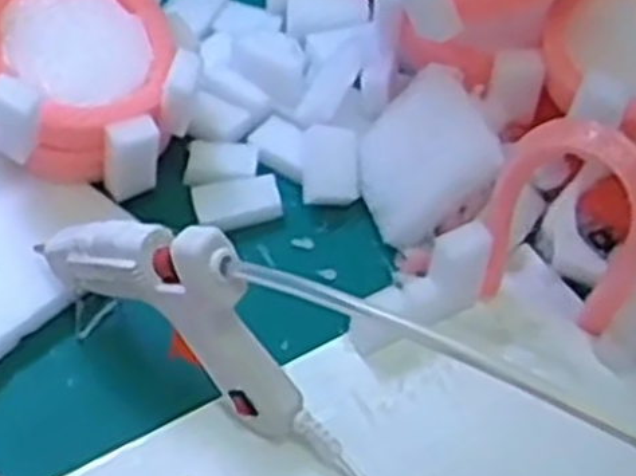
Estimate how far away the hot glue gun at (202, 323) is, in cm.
47.9
